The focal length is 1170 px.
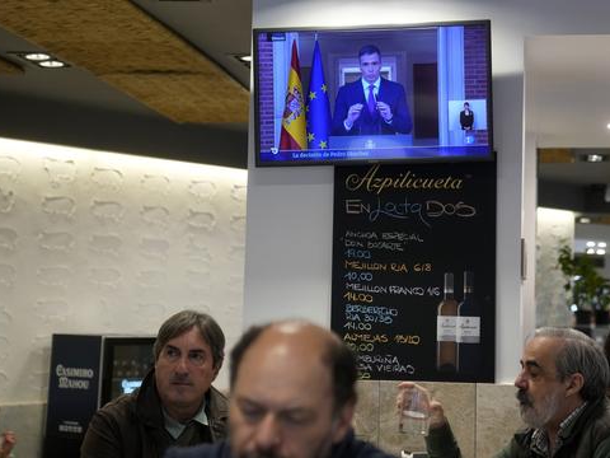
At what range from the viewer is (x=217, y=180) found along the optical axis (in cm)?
990

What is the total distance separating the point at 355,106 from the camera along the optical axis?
5145mm

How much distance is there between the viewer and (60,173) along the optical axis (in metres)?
9.19

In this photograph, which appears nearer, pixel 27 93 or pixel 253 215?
pixel 253 215

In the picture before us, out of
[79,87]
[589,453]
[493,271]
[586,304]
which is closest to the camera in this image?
[589,453]

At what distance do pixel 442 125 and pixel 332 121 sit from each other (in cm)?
49

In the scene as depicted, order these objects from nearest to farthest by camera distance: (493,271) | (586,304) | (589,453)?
(589,453) → (493,271) → (586,304)

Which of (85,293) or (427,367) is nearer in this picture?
(427,367)

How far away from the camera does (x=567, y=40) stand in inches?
207

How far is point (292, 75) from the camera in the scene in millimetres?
5217

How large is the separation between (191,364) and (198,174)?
6632mm

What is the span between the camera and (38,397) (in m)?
9.09

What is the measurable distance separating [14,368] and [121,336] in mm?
873

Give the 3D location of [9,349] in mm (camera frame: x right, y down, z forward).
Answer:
(-2251, 915, 8945)

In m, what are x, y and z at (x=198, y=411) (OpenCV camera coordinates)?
(-0.30, 0.52, 3.33)

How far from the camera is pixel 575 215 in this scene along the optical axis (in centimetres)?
1310

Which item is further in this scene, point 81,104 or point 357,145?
point 81,104

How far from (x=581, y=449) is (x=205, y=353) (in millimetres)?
1091

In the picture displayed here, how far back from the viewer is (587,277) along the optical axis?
11.8m

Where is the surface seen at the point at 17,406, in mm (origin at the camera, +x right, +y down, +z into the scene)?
(-2180, 1343, 8888)

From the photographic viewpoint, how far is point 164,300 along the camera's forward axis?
381 inches

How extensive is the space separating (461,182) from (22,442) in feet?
16.5

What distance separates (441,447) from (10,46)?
189 inches
